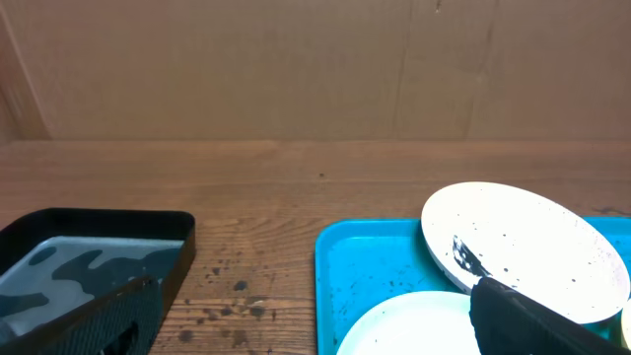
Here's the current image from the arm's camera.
The depth of the light blue plate located at column 404, row 330 is 25.6cm.
The white plate located at column 533, row 242 is at a depth of 35.0cm.
The camera depth at the tray located at column 360, row 266 is 33.0cm.
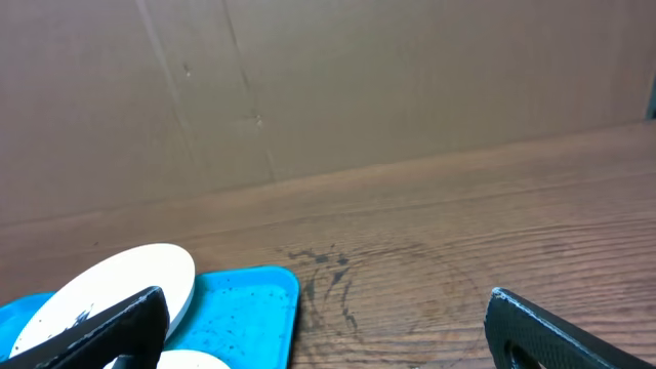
The depth of the cardboard wall located at column 328, row 82 is 55.7cm.
The white plate located at column 114, row 287 is at a depth of 40.8cm.
The camera depth at pixel column 221, row 21 is 52.6cm.
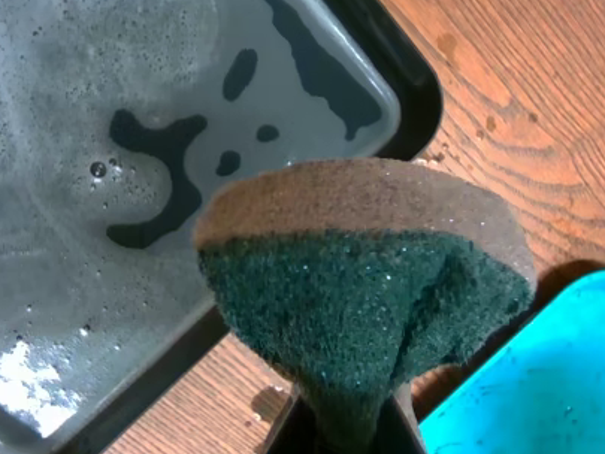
The depth of the black tray located at column 357, row 56 is 23.5cm.
Pixel column 135, row 389 is at a depth of 22.8cm.
The camera depth at the sponge located at column 365, row 288 is 6.8cm.
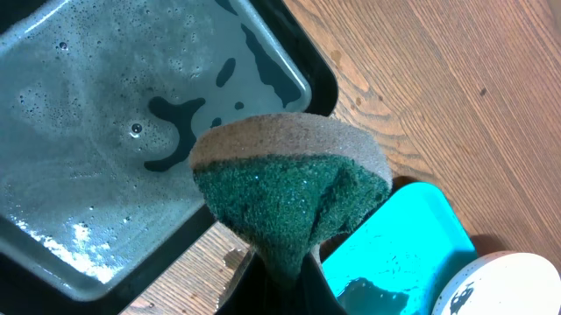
The depth of pixel column 493, row 185 is 36.0cm.
The black tray located at column 104, row 166 is at a depth of 21.1cm.
The camera depth at pixel column 472, row 164 is 34.2cm.
